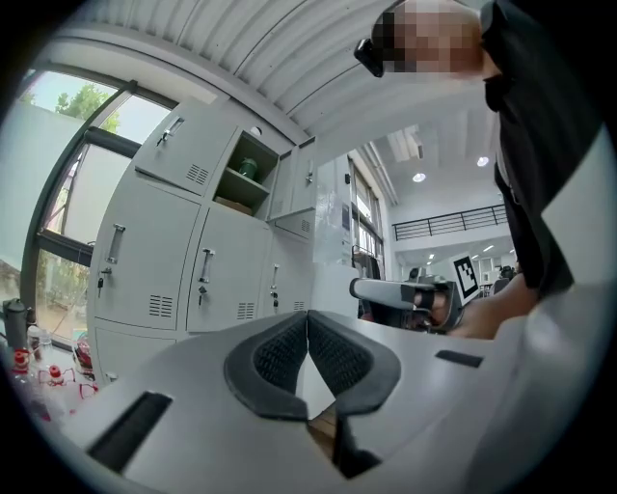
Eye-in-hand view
The spot at <294, 112> lies at roughly 1313 millimeters from the camera.
From where the picture was taken, the spot at <419, 170> is about 4234 millimeters away.
In camera coordinates, the spot at <222, 226> has a depth of 482 millimeters.
Comparing how far the spot at <225, 299> and the spot at <294, 271> are from the camera, the nearer is the spot at <225, 299>.
The vector from the spot at <387, 288> to the spot at <234, 301> has a length of 506 millimeters.
The spot at <234, 301> appears at a camera distance of 476 millimeters.
The real-world distance between the spot at <222, 226> and the spot at <294, 271> is approximately 397 millimeters.
